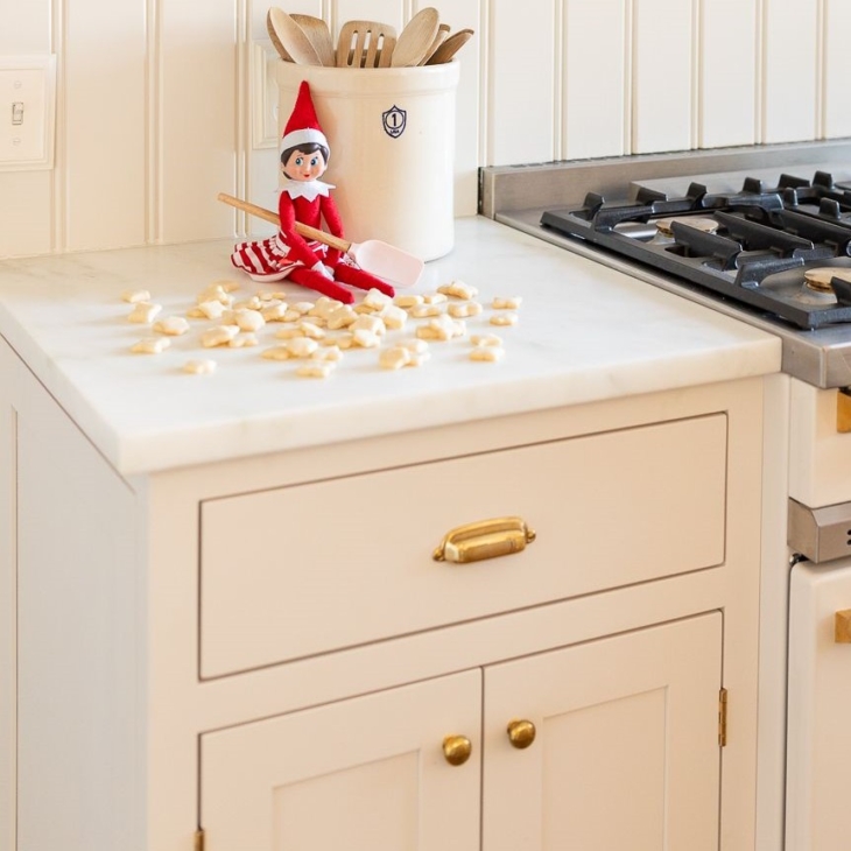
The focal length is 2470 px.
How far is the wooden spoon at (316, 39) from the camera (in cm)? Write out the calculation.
Edges: (298, 13), (333, 66)
True span across the view: about 6.2 cm
Span in pixels = sqrt((333 - 298)^2 + (66 - 13)^2) = 64 px
Depth = focal length * true span / span in pixels = 2470 * 6.2 / 64 = 239.3 cm
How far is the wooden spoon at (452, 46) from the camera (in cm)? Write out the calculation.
Edges: (424, 64), (473, 31)
True span across the view: about 5.9 cm
Span in pixels = sqrt((473 - 424)^2 + (64 - 31)^2) = 59 px
Depth = focal length * true span / span in pixels = 2470 * 5.9 / 59 = 247.0 cm
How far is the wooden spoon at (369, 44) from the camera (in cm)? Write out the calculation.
Edges: (337, 44), (395, 44)
True span across the view: about 5.7 cm
Span in pixels = 395 - 337 = 58 px
Depth = focal length * true span / span in pixels = 2470 * 5.7 / 58 = 242.7 cm
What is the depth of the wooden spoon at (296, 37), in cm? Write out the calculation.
Edges: (271, 7), (305, 65)
True span across the view: about 6.6 cm
Span in pixels = sqrt((305 - 271)^2 + (65 - 7)^2) = 67 px
Depth = focal length * true span / span in pixels = 2470 * 6.6 / 67 = 243.3 cm
